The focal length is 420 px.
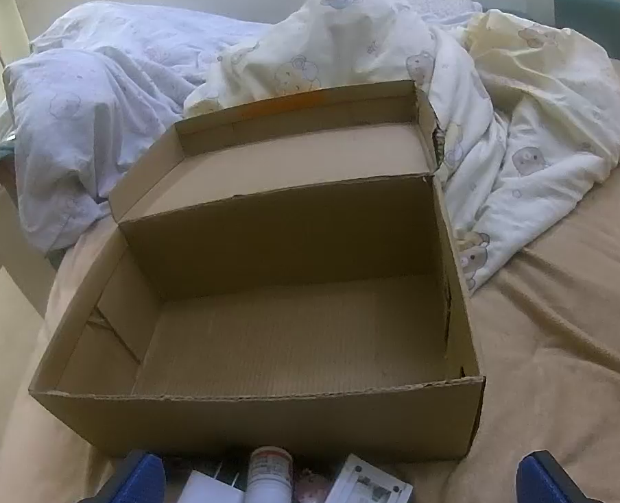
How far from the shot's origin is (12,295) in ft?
5.261

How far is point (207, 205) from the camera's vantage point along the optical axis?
346 millimetres

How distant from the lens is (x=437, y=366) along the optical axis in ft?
0.954

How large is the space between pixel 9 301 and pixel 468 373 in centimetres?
201.0

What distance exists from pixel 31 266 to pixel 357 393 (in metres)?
1.037

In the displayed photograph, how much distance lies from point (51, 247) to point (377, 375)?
0.546 m

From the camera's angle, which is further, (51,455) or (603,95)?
(603,95)

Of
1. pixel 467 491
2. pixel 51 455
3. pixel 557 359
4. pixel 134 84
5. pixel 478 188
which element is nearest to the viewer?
pixel 467 491

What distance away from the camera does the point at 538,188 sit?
0.385 m

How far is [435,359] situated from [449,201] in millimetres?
169

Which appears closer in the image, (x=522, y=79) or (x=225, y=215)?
(x=225, y=215)

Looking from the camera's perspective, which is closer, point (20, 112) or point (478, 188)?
point (478, 188)

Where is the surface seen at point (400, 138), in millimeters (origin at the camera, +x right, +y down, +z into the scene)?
(85, -113, 395)

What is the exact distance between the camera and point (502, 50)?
50.5 centimetres

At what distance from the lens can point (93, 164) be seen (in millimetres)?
601

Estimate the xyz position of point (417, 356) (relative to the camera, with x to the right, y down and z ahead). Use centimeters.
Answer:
(8.1, 7.8, 30.3)

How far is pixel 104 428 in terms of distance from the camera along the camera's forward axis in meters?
0.246

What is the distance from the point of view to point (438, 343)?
0.308 meters

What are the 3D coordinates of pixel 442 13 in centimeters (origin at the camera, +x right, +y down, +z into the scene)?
(44.8, -89.9, 131.9)

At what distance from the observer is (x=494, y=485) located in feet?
0.682

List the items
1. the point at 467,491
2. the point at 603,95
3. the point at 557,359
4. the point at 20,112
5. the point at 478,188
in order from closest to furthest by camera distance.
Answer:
the point at 467,491
the point at 557,359
the point at 478,188
the point at 603,95
the point at 20,112

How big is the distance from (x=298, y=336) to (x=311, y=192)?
119 mm

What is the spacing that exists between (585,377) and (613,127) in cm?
38.1
